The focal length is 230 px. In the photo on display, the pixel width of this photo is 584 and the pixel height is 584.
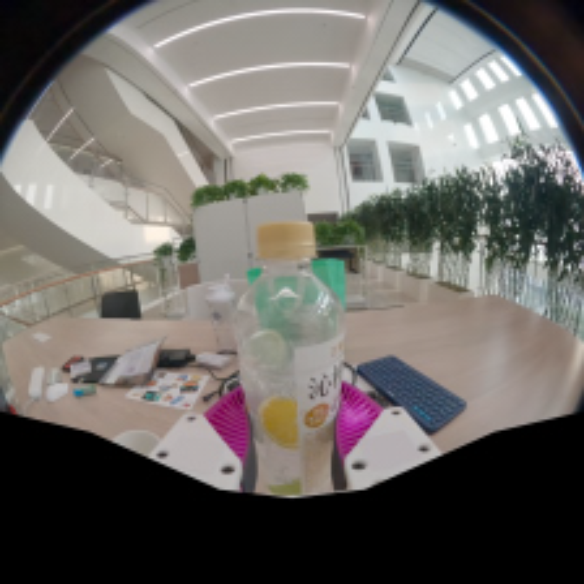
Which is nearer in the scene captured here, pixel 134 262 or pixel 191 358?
pixel 191 358

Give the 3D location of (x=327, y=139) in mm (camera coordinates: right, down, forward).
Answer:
(1363, -5879, 7374)

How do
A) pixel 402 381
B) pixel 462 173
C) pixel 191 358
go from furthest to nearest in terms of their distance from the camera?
pixel 462 173, pixel 191 358, pixel 402 381

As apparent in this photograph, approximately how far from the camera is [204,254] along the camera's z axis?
9.897ft

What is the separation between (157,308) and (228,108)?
6383 millimetres

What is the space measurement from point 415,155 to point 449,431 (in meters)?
7.720

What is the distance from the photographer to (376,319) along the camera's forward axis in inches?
33.22

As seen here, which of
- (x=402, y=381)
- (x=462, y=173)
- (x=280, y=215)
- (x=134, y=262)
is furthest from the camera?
(x=134, y=262)

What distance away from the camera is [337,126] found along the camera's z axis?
631.0cm

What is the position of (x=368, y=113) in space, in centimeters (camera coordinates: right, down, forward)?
(269.4, -622.4, 579.1)

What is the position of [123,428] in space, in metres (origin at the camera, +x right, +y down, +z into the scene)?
(-0.348, 0.286, 0.297)

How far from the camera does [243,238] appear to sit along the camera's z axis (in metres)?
2.966

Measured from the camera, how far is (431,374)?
43.6cm

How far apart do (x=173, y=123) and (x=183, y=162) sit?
1447 millimetres

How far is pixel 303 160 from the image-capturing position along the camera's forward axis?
7.609 metres

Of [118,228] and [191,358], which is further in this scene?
[118,228]

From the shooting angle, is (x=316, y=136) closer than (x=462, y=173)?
No

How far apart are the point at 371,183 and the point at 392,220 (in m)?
3.864

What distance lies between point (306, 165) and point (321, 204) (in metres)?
1.668

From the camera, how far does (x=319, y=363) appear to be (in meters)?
0.096

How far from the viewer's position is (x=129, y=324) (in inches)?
38.93

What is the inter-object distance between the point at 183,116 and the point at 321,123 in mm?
4834

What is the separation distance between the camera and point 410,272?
3.627 metres
